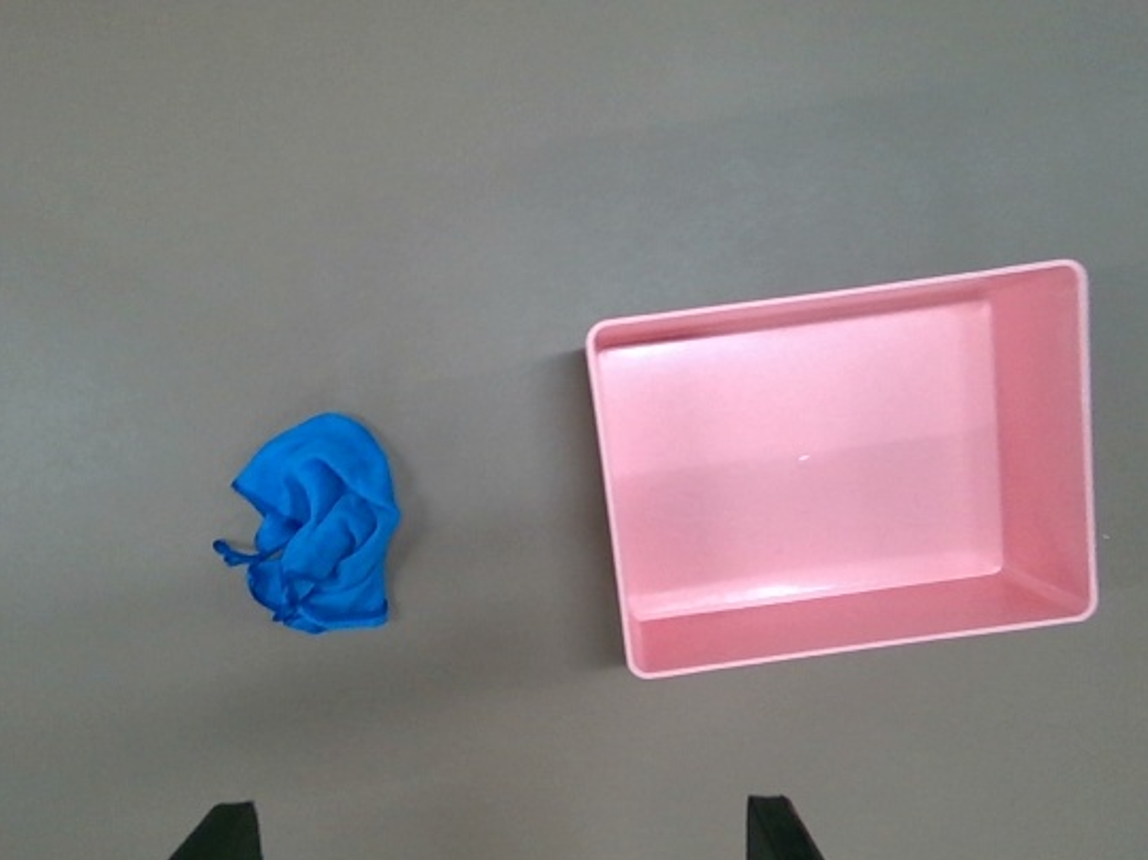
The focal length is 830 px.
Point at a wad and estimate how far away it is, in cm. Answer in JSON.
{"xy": [318, 524], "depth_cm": 61.5}
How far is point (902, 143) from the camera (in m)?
0.60
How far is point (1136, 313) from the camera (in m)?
0.62
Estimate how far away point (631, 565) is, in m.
0.65
